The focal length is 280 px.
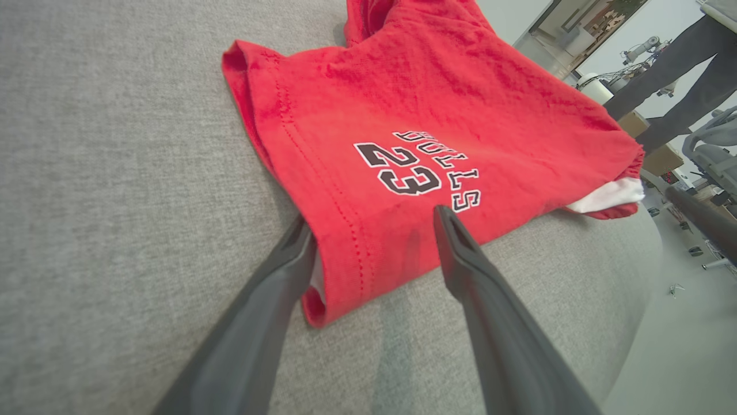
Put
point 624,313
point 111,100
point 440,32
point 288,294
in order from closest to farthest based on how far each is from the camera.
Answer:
point 288,294
point 111,100
point 440,32
point 624,313

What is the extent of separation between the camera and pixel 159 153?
0.317 ft

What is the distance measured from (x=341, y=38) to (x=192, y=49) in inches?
4.37

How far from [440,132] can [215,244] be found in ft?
0.45

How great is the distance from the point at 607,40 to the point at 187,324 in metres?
4.53

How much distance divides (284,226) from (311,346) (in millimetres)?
43

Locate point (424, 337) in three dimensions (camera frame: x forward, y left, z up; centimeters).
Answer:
(11.3, -2.2, -5.7)

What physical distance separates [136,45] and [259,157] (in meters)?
0.07

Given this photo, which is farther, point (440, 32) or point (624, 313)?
point (624, 313)

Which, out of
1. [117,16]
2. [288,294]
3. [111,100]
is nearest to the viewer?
[288,294]

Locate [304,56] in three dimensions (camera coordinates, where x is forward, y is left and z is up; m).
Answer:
(0.146, 0.034, 0.073)

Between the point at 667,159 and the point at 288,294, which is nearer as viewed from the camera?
the point at 288,294

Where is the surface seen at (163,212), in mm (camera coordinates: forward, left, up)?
(88, 66, -5)

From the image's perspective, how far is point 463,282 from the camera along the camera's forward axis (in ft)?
0.26

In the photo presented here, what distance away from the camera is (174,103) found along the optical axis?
0.360 ft

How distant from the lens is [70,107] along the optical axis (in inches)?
3.54

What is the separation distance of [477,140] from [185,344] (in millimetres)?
182

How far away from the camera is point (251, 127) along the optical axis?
120 millimetres

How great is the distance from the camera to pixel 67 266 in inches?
2.75

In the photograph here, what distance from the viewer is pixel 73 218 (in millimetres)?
76

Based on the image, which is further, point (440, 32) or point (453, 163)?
point (440, 32)

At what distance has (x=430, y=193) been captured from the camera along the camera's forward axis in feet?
0.42

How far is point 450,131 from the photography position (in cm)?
17.9
